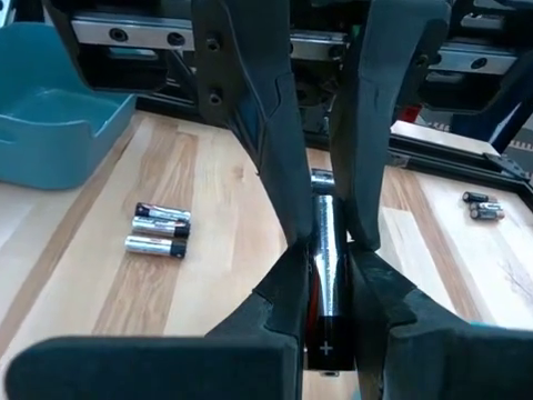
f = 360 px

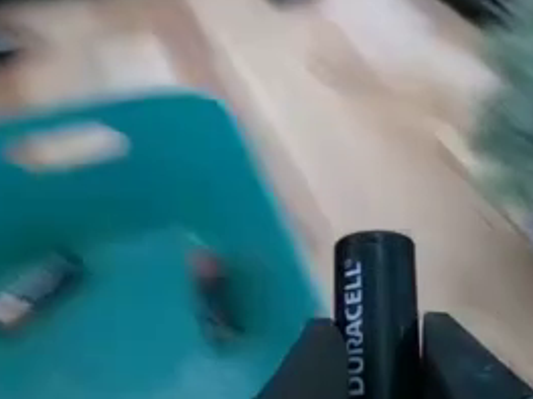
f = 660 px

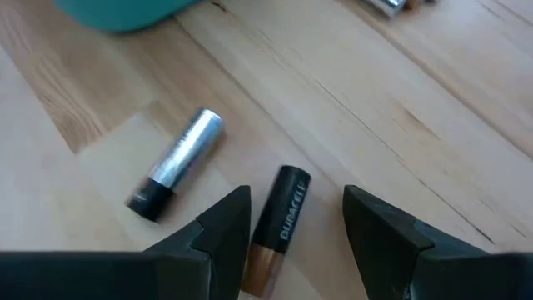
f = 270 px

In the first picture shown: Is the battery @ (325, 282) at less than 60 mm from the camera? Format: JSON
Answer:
{"value": false}
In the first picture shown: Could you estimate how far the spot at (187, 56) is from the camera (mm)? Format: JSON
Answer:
{"value_mm": 141}
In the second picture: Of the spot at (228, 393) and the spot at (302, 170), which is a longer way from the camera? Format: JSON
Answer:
{"value": "spot at (302, 170)"}
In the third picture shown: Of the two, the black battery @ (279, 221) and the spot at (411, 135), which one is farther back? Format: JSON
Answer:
{"value": "spot at (411, 135)"}
